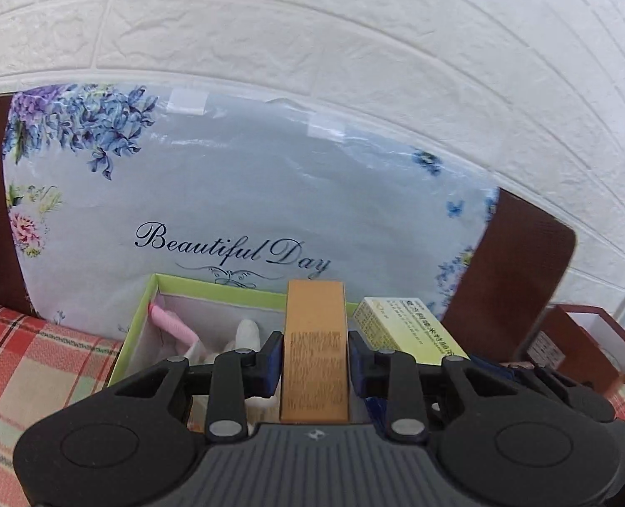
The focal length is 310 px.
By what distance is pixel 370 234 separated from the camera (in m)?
0.262

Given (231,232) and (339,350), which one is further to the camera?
(231,232)

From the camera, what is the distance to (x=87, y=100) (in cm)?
17.1

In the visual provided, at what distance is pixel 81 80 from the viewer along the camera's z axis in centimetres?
17.3

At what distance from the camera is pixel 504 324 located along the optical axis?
0.361 metres

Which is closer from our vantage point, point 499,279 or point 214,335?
point 214,335

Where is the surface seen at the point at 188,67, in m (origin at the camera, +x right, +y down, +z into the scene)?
(-0.096, -0.145, 0.194)

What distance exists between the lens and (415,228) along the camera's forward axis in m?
0.266

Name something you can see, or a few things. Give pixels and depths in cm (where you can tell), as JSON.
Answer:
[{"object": "cloth", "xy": [37, 355]}, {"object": "gold-brown carton", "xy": [314, 347], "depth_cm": 13.4}, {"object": "yellow medicine box", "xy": [407, 331]}, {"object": "open green box", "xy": [142, 311], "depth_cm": 21.3}, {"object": "brown box", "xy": [582, 347]}]

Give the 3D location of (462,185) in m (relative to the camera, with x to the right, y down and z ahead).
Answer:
(0.135, -0.063, 0.252)

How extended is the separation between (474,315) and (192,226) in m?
0.329

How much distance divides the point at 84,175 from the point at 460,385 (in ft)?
0.901

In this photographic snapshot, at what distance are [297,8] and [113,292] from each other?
0.972ft

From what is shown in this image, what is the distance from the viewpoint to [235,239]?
24.6 centimetres

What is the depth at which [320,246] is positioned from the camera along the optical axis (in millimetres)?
261

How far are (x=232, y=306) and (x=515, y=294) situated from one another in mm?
341

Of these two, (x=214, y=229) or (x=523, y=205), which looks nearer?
(x=214, y=229)

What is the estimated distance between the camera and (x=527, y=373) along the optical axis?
16.7 cm
